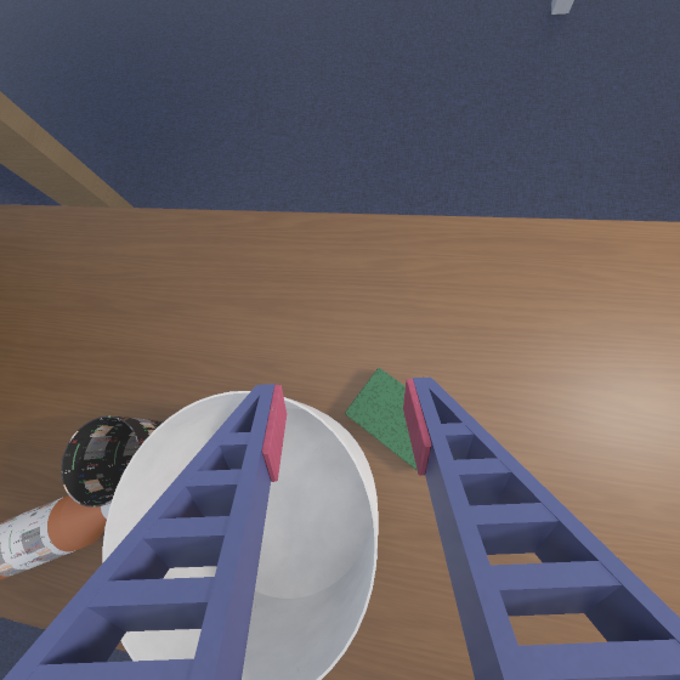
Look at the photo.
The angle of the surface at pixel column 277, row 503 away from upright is 90 deg.
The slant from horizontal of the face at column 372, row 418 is 0 deg.
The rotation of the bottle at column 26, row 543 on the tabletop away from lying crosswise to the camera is 21 deg.
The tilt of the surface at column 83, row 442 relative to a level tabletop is 89 deg.
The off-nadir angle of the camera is 17 deg.
